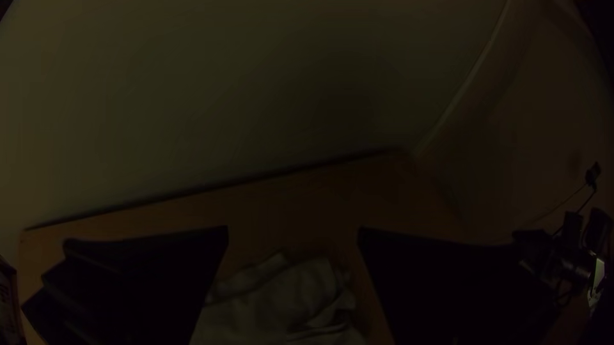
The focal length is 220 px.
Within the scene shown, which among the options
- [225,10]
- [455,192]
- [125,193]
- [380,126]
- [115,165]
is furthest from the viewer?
[455,192]

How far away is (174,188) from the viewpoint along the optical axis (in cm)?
41.6

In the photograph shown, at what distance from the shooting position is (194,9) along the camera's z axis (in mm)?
189

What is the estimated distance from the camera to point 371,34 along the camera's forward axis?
1.062 feet

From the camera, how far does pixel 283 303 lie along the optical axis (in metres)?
0.32

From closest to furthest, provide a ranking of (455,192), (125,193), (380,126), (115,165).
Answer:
(115,165) → (125,193) → (380,126) → (455,192)

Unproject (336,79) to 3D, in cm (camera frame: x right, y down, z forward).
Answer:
(8.2, -18.2, 38.9)

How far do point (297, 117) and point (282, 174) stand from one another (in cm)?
16.8

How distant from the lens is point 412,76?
0.47 m

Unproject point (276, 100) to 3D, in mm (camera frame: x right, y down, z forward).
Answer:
(-29, -131, 373)

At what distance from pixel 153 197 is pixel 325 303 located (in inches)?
15.69

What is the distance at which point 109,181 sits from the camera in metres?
0.31

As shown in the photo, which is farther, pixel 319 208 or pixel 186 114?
pixel 319 208

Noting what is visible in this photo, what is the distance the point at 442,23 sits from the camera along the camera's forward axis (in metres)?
0.34

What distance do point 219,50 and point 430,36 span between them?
46.8cm

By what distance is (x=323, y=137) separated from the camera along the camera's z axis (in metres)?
0.52

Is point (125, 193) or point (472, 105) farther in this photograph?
point (472, 105)

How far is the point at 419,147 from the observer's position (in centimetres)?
89.1

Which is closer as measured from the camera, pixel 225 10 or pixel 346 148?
pixel 225 10

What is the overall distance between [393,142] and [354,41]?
485mm

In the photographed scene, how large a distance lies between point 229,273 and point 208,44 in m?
0.35

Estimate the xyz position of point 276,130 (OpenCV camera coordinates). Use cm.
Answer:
(-3.3, -9.0, 43.4)

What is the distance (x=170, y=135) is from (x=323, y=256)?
34.8cm
